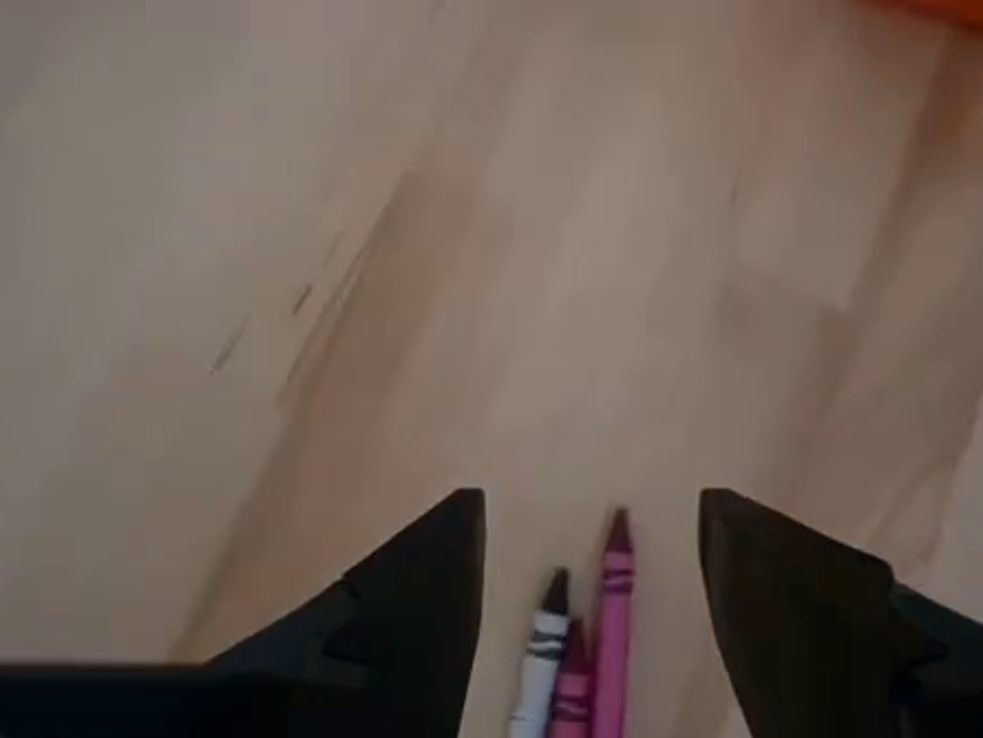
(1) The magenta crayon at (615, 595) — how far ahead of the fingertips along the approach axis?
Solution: The magenta crayon at (615, 595): 6 cm.
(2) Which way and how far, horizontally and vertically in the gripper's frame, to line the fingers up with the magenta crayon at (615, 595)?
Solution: Move the gripper 1 cm right and 5 cm down.
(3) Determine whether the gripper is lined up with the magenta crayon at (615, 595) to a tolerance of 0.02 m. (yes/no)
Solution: No
